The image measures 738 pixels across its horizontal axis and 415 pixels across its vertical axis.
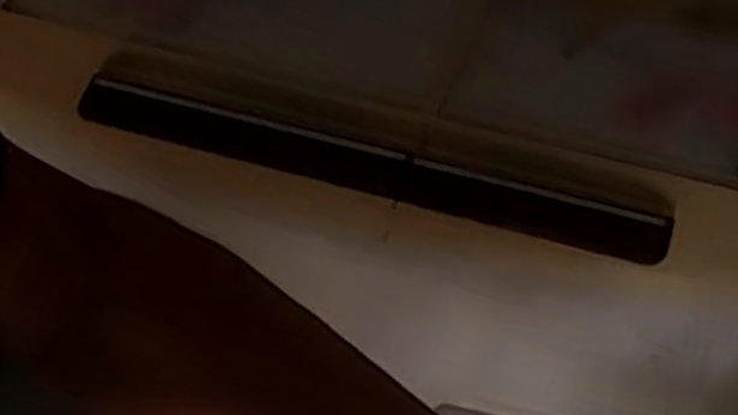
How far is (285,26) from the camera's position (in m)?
0.912

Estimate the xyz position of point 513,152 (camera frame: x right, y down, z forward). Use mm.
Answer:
(122, -46, 781)

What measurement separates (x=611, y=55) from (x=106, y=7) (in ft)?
1.600

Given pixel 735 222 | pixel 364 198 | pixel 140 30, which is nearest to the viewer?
pixel 735 222

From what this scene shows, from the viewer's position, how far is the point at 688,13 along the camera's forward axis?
84.0 cm

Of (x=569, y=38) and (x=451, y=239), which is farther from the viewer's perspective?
(x=569, y=38)

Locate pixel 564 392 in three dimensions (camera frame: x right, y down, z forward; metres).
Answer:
(0.173, 0.164, 0.815)

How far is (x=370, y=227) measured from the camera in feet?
2.596

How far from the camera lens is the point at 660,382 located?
0.783m

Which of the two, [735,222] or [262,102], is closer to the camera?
[735,222]

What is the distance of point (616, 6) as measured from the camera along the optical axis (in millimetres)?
849

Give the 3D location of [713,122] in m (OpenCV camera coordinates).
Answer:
(0.317, -0.078, 0.826)

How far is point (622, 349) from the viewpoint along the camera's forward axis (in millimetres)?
779

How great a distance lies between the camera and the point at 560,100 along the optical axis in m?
0.857

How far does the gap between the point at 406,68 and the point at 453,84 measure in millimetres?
48

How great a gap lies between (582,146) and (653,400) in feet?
0.752

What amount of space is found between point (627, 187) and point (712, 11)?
0.708ft

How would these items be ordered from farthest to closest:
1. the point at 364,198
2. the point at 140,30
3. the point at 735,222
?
the point at 140,30 > the point at 364,198 > the point at 735,222

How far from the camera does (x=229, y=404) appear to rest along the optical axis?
1.280 feet

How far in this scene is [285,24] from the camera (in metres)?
0.915

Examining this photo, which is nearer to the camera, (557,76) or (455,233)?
(455,233)

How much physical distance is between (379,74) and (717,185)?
0.320 meters

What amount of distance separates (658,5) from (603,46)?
6.6cm
